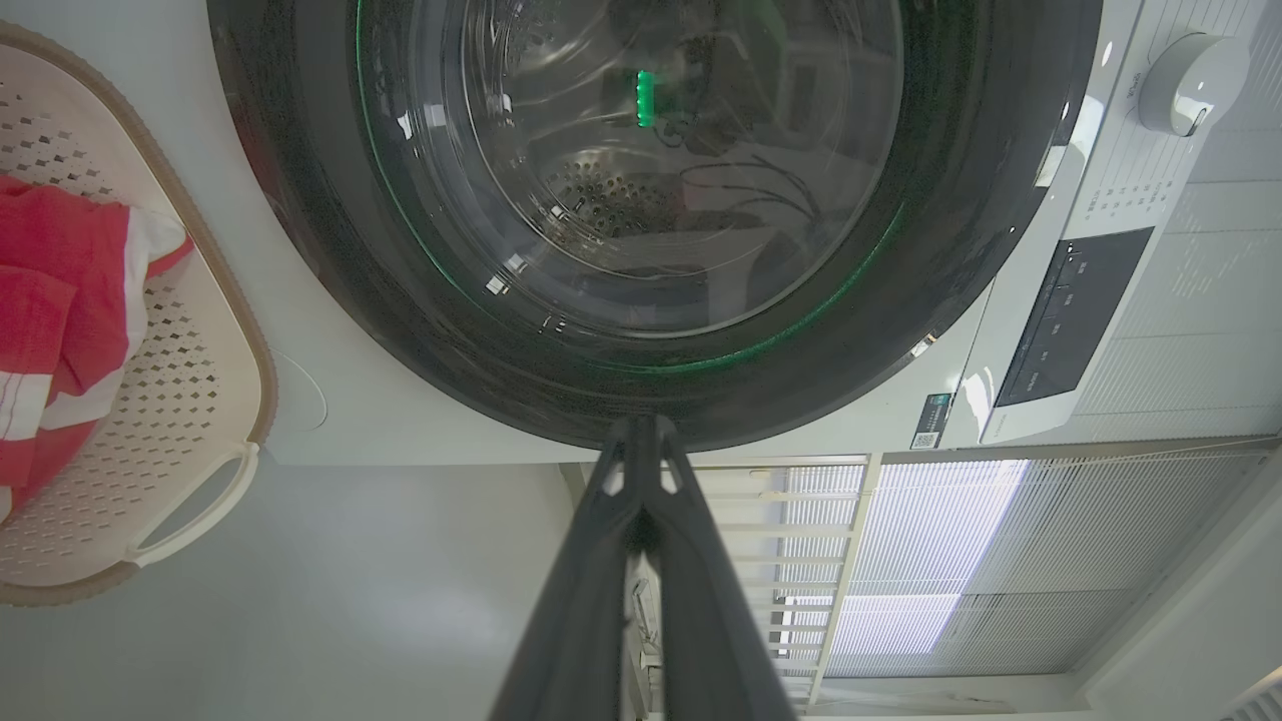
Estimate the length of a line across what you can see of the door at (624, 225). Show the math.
Physical size ≈ 48.2 cm
Opposite edges: (283, 225), (1024, 225)
Size in pixels = 1024 - 283 = 741 px
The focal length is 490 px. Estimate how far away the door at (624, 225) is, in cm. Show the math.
Depth = focal length · physical size / size in pixels = 490 · 48.2 / 741 = 31.9 cm
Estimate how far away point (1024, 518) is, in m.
1.915
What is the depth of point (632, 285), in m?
0.393
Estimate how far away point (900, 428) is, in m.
0.460
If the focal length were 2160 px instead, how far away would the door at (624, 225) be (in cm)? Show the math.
Depth = focal length · physical size / size in pixels = 2160 · 48.2 / 741 = 140.5 cm
